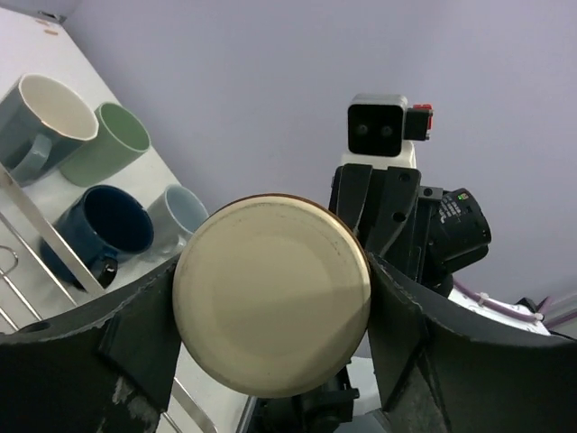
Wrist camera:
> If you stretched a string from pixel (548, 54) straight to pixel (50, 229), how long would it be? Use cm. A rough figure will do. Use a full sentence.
The direct distance between pixel (548, 54) and pixel (50, 229) works out to 76 centimetres.
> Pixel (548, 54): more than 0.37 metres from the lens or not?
yes
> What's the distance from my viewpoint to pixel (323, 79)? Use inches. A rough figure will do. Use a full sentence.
Pixel (323, 79) lies at roughly 26 inches from the camera.
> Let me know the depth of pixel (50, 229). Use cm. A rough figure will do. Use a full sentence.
Seen from the camera, pixel (50, 229) lies at a depth of 28 centimetres.
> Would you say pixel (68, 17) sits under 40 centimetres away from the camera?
no
